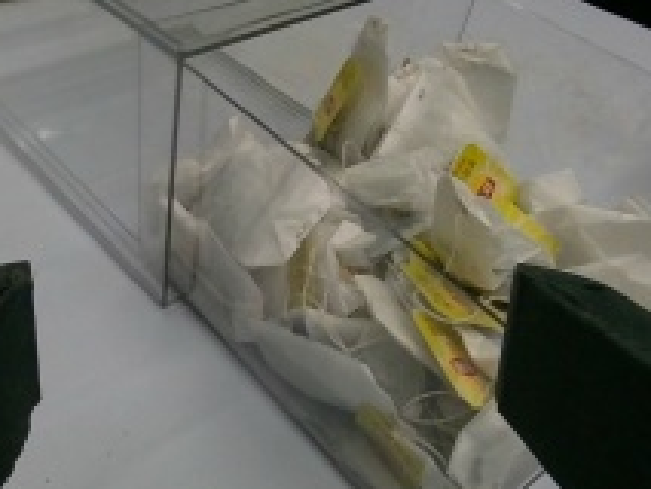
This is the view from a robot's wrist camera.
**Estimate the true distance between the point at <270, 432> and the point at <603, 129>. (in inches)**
Looks like 6.5 inches.

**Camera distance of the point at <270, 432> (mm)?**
About 228 millimeters.

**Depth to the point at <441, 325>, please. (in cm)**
20.0 centimeters, roughly.

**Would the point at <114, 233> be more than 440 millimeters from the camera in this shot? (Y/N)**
N

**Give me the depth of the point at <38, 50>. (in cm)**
Maybe 24.3 centimeters.

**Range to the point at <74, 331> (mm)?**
I'd say 239 millimeters.

